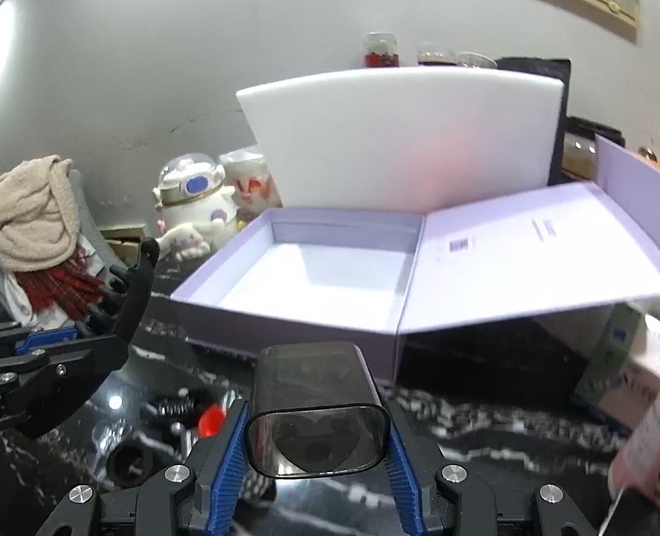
60 cm — is the box at pixel (x=300, y=328) closer than that to the camera? Format: JSON -> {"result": true}
9 cm — is the point at (x=468, y=511) closer than that to the camera? Format: JSON -> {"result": true}
80 cm — is the point at (x=286, y=151) closer than that to the camera? Format: JSON -> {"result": true}
